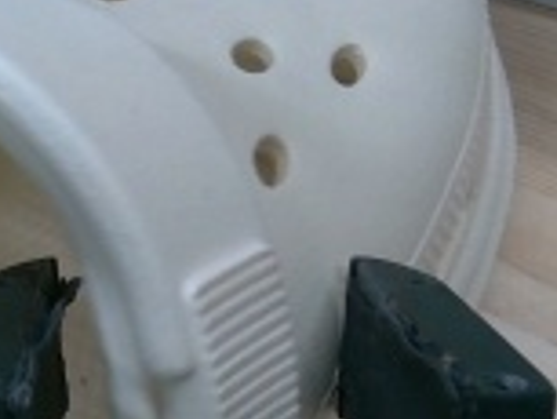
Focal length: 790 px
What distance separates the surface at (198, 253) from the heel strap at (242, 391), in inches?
0.5 in
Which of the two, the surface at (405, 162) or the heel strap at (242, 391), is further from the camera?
the surface at (405, 162)
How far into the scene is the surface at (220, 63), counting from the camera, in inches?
4.0 in
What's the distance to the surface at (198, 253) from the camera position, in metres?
0.073 m
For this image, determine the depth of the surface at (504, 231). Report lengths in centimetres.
18.0 cm
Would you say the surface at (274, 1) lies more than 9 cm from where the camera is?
yes
